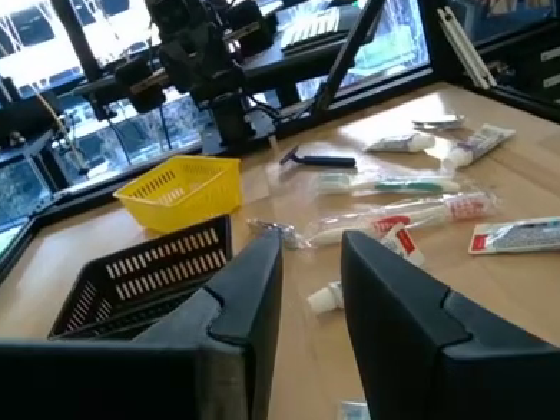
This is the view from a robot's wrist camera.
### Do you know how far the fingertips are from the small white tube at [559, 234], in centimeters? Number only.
30.0

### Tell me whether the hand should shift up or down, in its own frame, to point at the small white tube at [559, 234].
down

